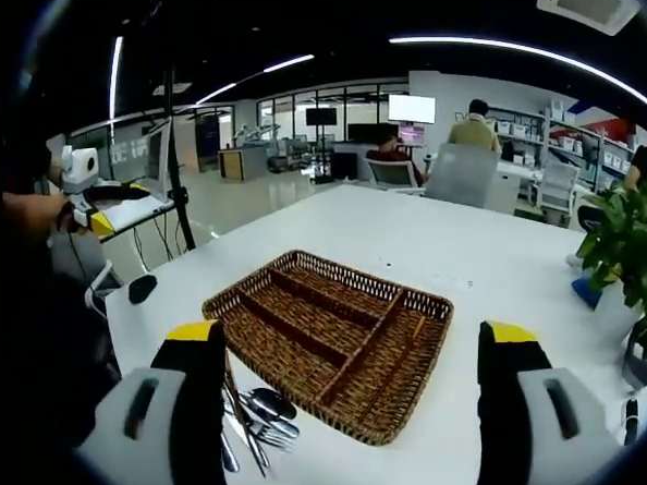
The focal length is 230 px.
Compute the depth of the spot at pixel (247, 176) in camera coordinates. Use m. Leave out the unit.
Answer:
4.93
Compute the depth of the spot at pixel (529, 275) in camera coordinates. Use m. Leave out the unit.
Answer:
0.41
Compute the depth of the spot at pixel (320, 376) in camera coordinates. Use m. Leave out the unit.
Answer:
0.29
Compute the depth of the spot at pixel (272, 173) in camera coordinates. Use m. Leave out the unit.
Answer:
5.52
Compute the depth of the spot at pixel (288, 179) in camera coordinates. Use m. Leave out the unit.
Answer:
4.94
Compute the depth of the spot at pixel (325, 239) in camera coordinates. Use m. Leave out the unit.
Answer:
0.67
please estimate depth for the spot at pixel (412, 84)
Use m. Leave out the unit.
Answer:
4.54
